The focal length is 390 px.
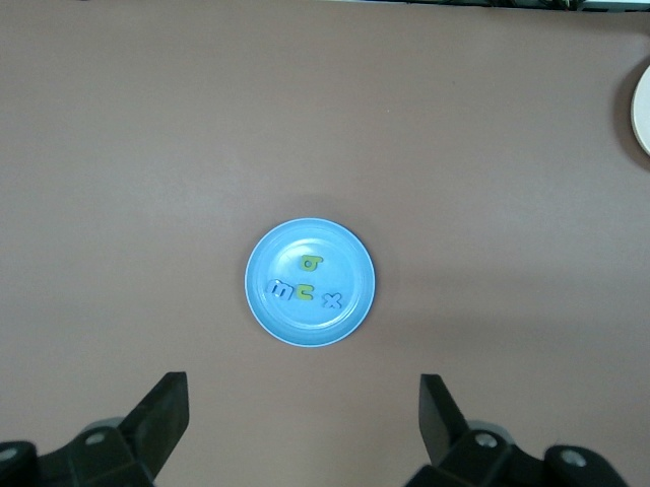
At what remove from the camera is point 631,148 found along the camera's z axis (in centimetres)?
61.4

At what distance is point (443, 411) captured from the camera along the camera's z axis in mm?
122

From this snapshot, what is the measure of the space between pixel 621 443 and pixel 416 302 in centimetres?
40.4

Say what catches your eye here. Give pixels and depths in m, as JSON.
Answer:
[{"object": "blue plate", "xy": [271, 323], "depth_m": 0.619}]

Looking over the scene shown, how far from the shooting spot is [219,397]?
63.9 centimetres

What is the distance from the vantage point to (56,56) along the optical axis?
24.43 inches

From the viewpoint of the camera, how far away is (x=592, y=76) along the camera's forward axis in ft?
2.00

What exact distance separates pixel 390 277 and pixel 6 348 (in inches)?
25.09

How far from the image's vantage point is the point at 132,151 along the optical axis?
62.5 centimetres

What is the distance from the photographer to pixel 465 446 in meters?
0.10

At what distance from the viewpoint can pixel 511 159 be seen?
0.62 m

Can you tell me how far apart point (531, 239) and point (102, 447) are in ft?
2.13

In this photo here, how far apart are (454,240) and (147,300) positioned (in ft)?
1.65

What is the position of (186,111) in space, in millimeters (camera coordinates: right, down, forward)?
(-225, -217, 622)

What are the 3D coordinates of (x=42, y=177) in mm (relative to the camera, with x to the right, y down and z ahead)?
(-461, -114, 628)
